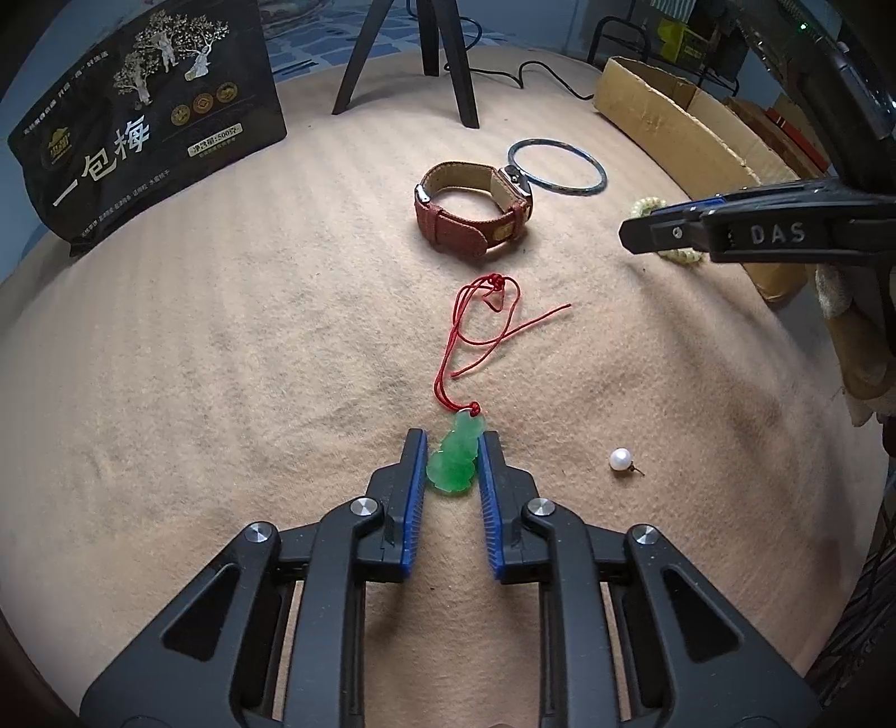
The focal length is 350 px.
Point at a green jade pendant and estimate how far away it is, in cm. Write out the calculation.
Pixel: (452, 466)
Opposite edges: (443, 492), (469, 411)
Span in the image = √((469 - 443)² + (492 - 411)²) = 85 px
Actual span ≈ 3.1 cm
Depth = focal length × actual span / span in the image = 350 × 3.1 / 85 = 12.8 cm
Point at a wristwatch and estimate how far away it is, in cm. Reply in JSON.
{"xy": [449, 231], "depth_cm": 15.2}
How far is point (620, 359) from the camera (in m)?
0.142
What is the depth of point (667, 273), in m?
0.169
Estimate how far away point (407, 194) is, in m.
0.181
